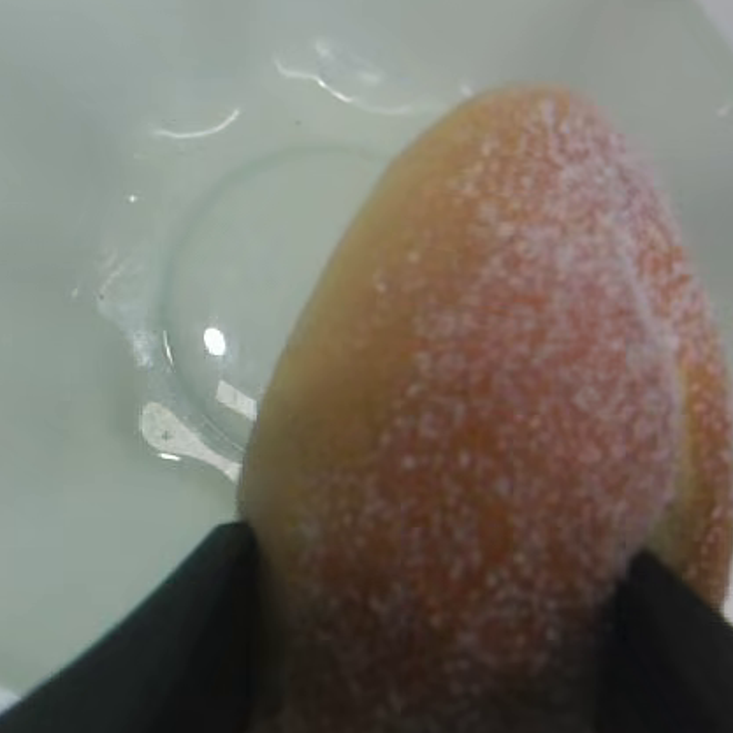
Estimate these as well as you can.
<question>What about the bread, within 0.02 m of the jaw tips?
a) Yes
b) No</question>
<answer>b</answer>
